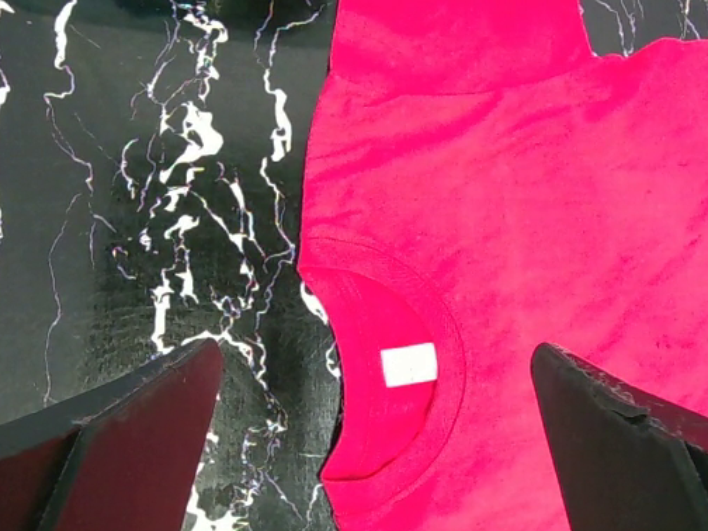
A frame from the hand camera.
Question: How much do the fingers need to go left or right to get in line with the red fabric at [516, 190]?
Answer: Right: 9.8 cm.

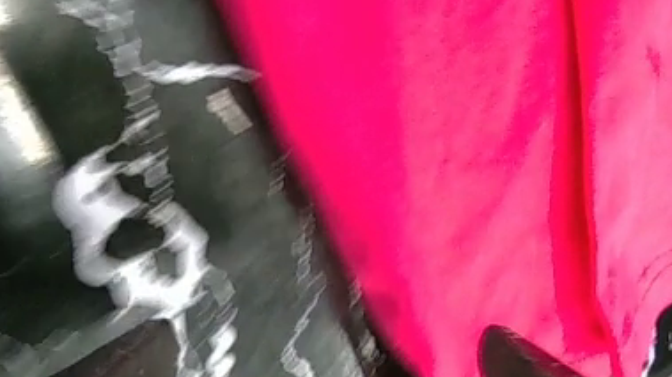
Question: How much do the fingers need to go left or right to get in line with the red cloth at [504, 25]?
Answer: Right: 4.6 cm.

